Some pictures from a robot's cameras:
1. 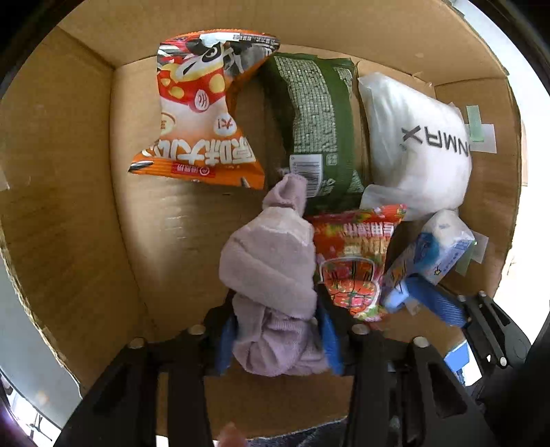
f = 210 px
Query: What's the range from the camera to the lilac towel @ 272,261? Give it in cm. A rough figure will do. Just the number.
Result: 8
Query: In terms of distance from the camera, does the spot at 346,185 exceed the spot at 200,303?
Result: Nope
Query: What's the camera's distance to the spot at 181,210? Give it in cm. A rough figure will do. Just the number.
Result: 13
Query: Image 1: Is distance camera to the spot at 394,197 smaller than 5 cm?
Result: Nope
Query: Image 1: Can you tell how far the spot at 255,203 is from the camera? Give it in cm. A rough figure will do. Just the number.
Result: 14
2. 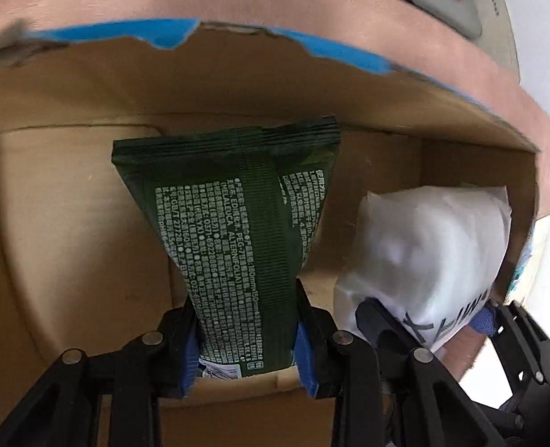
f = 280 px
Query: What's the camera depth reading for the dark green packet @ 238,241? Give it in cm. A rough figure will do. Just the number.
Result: 9
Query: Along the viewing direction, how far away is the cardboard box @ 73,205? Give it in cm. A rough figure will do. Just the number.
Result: 13
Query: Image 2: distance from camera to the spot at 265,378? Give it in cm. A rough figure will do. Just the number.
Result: 23
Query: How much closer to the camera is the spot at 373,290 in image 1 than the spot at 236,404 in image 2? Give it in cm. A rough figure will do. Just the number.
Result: 10
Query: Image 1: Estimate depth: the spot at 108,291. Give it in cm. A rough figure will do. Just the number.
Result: 11
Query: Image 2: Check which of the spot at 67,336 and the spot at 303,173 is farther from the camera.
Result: spot at 67,336
